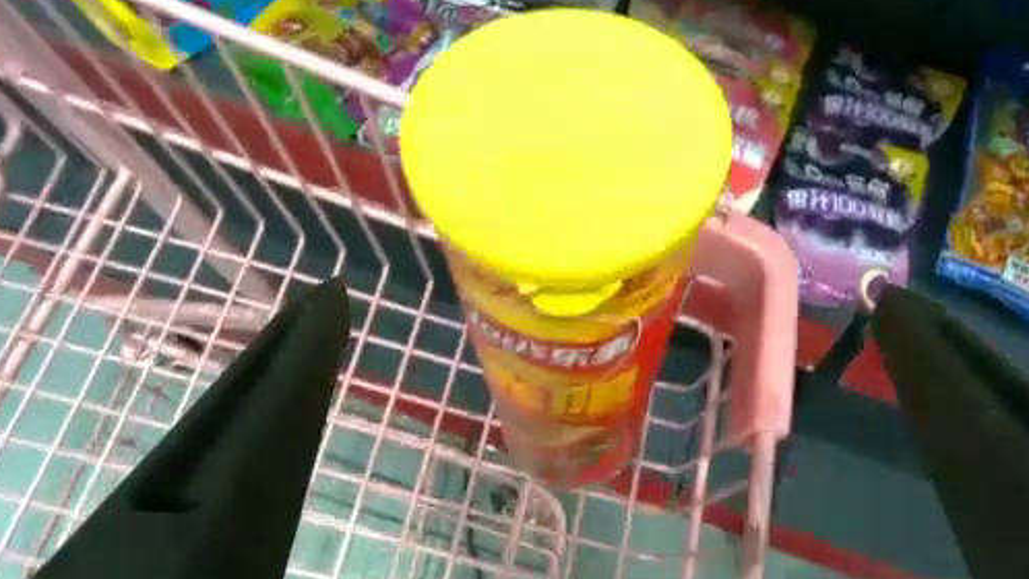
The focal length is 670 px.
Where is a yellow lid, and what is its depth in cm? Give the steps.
Location: (569, 120)
Edges: (399, 147), (730, 147)
Span in the image = 730 − 399 = 331 px
Real span ≈ 6.8 cm
Depth = focal length × real span / span in the image = 670 × 6.8 / 331 = 13.8 cm
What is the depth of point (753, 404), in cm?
22.7
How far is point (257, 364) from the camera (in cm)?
10.1
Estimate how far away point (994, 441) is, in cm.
9.1
